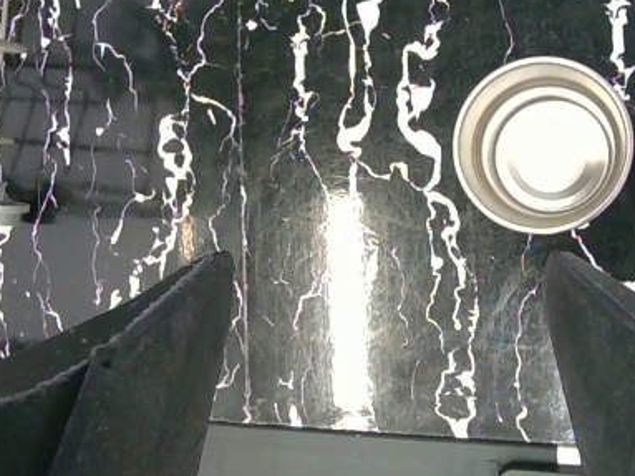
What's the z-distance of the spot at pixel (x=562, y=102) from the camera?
Close to 0.341 meters.
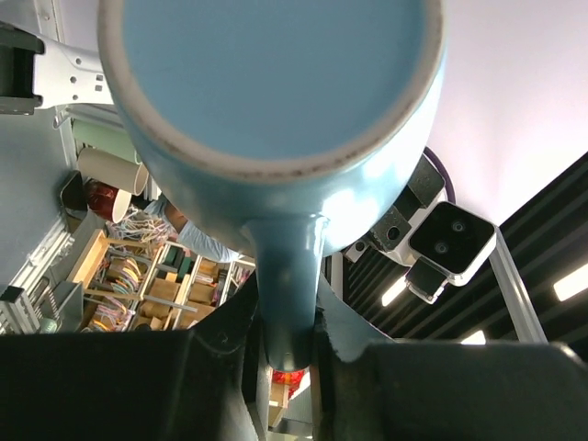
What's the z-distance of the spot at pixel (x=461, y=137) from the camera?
Close to 0.648 meters.
